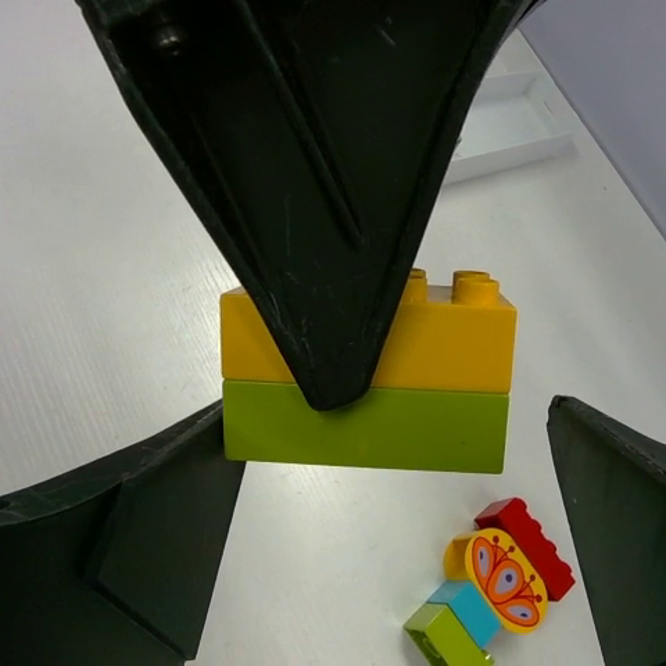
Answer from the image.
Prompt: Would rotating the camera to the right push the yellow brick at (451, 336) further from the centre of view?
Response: No.

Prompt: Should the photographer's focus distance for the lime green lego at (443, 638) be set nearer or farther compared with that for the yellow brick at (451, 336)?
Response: Farther.

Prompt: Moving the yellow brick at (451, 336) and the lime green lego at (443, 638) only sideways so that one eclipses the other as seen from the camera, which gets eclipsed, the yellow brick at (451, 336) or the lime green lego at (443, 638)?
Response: The lime green lego.

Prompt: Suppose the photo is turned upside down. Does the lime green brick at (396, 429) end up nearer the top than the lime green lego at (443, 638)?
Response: No.

